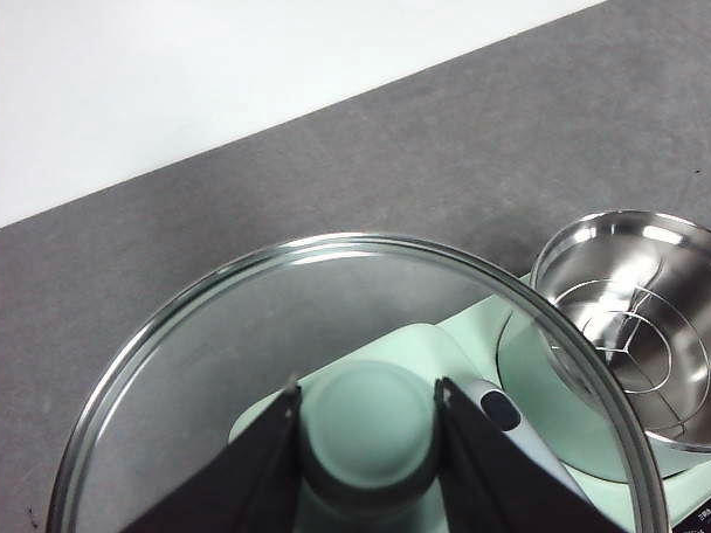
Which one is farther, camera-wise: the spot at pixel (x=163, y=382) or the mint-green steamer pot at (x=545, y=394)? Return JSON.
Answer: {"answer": "mint-green steamer pot at (x=545, y=394)"}
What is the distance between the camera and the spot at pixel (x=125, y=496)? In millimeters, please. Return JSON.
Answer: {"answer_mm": 152}
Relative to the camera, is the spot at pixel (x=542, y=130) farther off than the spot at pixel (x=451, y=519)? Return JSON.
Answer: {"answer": true}
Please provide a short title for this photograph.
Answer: Glass Lid Above Mint-Green Cookware
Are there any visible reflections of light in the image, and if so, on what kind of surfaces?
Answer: Yes, bright reflections are visible on the shiny metal surfaces.
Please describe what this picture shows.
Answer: A round, metal-rimmed transparent lid with a knob is seen close to the camera, above a mint-green appliance and a stainless steel vessel containing a wire rack, all against a grey surface.
